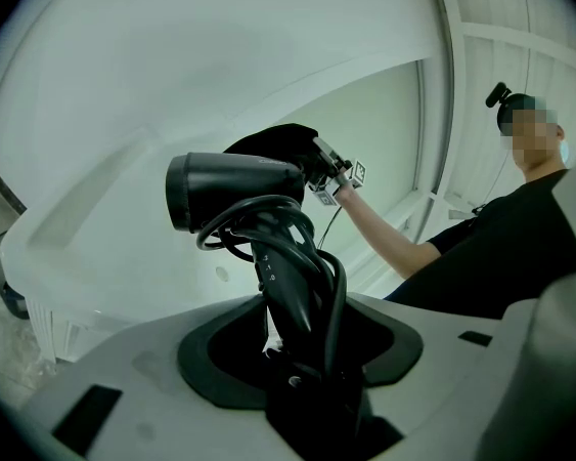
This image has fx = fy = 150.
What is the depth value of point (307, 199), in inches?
38.9 inches
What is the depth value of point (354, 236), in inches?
64.8 inches
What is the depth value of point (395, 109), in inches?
32.0 inches
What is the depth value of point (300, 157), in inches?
13.6 inches
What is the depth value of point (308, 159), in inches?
14.1 inches
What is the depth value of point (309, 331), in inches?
3.5 inches
